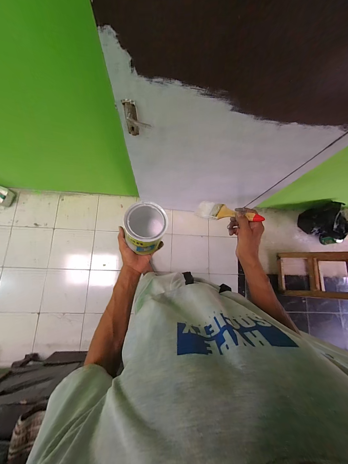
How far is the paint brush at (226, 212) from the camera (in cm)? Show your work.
Edges: (197, 209), (264, 218)
True span across the view ≈ 18.3 cm
Span in pixels = √((264 − 197)² + (218 − 209)²) = 68 px
Focal length ≈ 180 px
Depth = focal length × true span / span in pixels = 180 × 18.3 / 68 = 48.4 cm
